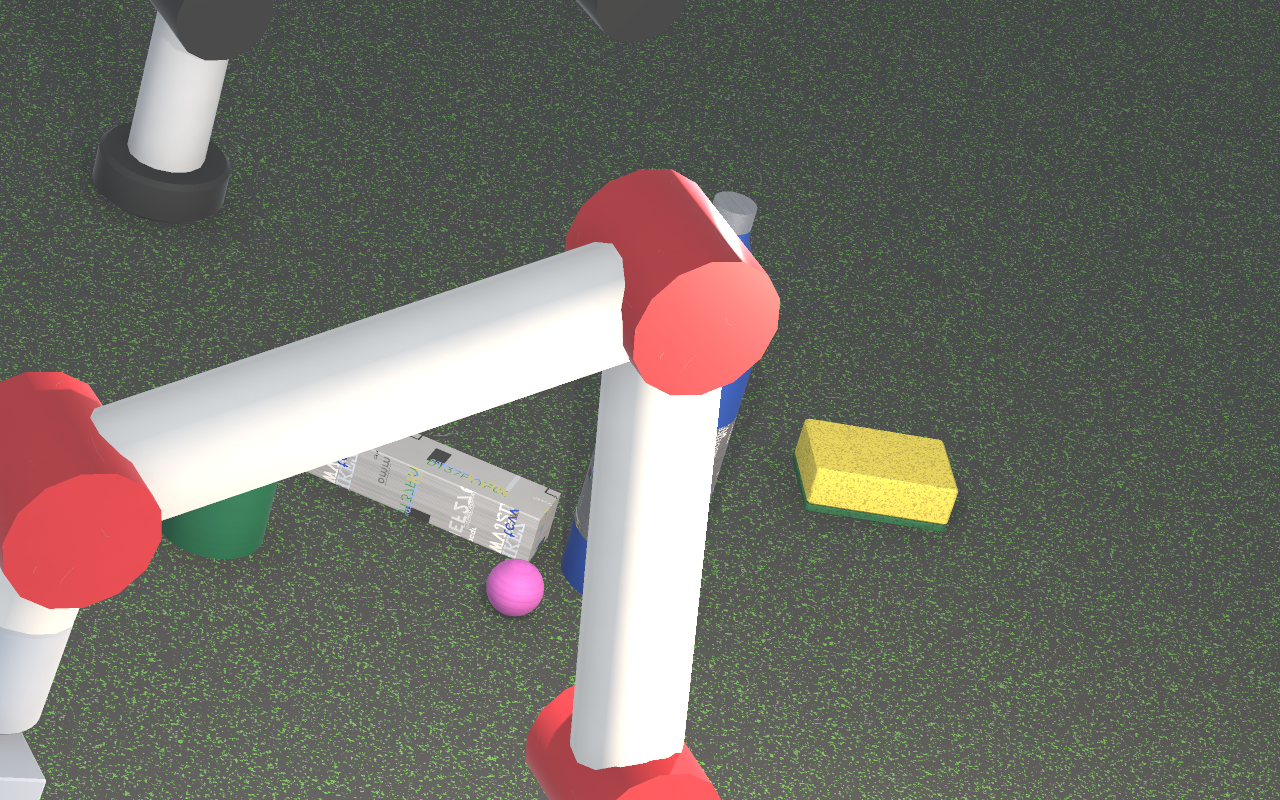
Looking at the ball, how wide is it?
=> That'd be about 0.04 m.
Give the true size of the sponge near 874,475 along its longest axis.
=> Roughly 0.12 m.
